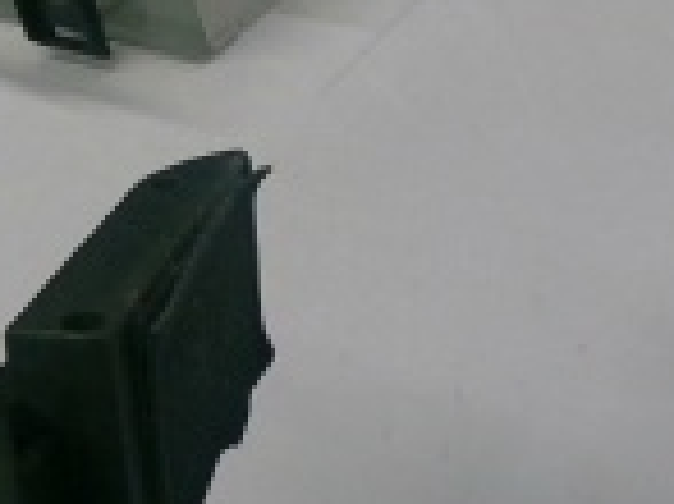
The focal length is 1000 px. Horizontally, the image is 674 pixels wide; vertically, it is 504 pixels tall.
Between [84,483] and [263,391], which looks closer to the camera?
[84,483]

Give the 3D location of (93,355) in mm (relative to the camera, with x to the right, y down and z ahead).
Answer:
(-16, 7, 71)

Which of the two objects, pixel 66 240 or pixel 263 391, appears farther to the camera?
pixel 66 240

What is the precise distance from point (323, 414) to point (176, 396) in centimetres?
8.9

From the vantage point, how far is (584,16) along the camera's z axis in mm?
234

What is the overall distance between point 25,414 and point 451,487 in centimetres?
9.0

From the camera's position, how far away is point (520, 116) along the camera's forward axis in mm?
211

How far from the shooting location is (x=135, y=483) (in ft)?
0.245

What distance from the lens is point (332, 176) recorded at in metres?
0.211

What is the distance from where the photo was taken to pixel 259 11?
10.34 inches

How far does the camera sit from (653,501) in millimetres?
141

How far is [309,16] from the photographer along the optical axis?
26.1 cm

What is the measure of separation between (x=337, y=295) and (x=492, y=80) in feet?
0.229

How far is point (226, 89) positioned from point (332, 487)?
11.8cm

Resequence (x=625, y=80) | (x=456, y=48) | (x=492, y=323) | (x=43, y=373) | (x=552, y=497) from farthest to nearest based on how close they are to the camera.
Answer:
(x=456, y=48)
(x=625, y=80)
(x=492, y=323)
(x=552, y=497)
(x=43, y=373)

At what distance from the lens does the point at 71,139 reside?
0.243 metres

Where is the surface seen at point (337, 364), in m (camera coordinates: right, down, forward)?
(0.001, 0.019, 0.174)

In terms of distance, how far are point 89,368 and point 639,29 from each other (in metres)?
0.187

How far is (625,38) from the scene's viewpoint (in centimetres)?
22.4

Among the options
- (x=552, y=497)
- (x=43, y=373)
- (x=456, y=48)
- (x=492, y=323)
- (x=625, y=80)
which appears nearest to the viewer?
(x=43, y=373)

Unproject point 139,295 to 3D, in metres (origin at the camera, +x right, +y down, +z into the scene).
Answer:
(-0.014, 0.003, 0.076)

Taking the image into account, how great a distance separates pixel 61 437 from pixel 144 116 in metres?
0.177
